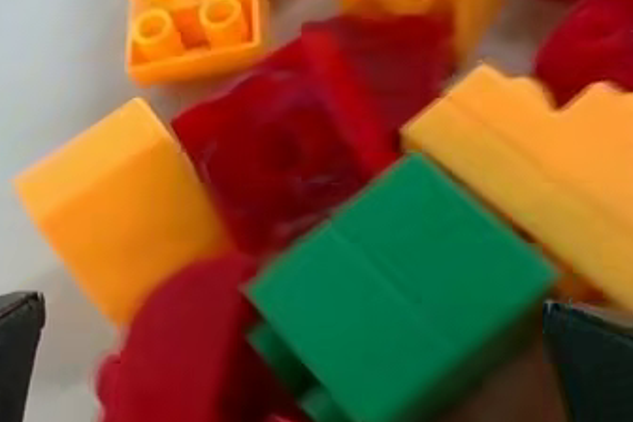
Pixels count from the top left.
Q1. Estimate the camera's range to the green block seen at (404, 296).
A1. 10.8 centimetres

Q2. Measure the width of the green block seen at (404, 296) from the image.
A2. 3.6 centimetres

